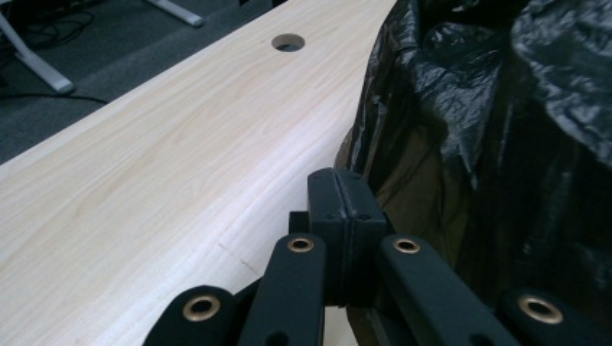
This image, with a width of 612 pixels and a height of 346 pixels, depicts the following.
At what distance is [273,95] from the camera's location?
0.395 m

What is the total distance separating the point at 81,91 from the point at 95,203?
1.467 m

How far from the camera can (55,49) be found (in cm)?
162.4

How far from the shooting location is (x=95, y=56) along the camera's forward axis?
5.220ft

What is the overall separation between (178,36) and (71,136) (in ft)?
5.193

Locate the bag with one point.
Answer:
(505, 144)

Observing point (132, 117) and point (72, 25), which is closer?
point (132, 117)

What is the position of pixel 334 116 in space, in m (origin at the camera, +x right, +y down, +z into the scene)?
(0.033, -0.069, 0.376)

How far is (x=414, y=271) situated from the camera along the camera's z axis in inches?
2.47

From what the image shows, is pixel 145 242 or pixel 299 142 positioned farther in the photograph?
pixel 299 142

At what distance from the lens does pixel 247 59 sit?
0.440 m

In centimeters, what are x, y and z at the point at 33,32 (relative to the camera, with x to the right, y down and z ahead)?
(-150.0, -77.8, 171.6)

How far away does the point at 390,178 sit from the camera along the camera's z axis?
0.136m

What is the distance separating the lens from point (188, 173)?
0.321 meters

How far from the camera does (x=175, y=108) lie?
37.8 cm

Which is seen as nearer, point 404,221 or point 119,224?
point 404,221

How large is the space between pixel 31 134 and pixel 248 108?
4.686 ft

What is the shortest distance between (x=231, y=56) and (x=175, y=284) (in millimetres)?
319
